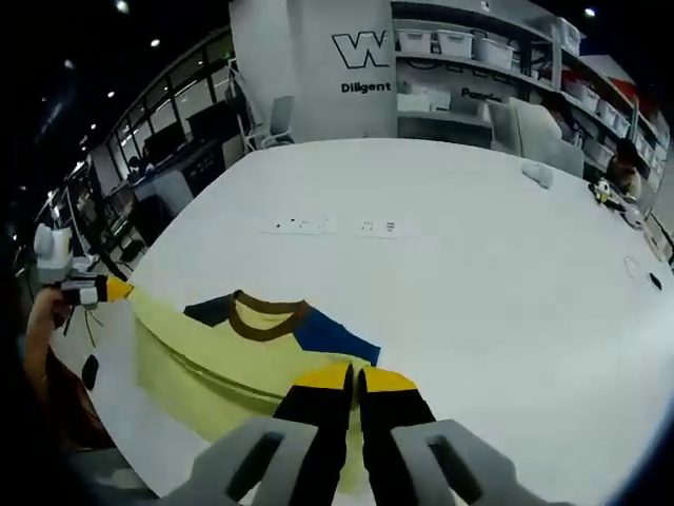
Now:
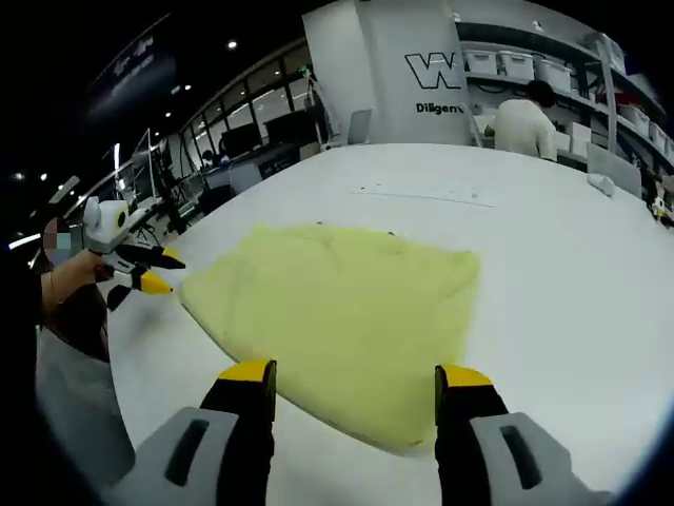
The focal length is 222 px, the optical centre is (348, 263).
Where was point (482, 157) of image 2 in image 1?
[407, 153]
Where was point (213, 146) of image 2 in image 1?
[138, 150]
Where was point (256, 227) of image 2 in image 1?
[185, 287]
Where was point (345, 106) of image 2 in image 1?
[268, 94]
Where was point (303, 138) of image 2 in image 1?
[225, 134]
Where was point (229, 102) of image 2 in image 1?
[152, 100]
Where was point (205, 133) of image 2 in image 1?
[130, 137]
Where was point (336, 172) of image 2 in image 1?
[252, 196]
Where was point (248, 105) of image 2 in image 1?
[170, 101]
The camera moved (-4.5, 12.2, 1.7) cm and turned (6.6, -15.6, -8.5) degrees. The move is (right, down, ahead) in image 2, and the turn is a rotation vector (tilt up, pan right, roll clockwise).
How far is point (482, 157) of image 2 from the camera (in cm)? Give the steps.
Match in image 1: (407, 153)
Lens distortion: too large to triangulate
Depth ≈ 57.3 cm
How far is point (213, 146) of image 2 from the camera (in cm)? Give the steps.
Match in image 1: (138, 150)
Lens distortion: too large to triangulate
Depth ≈ 399.1 cm
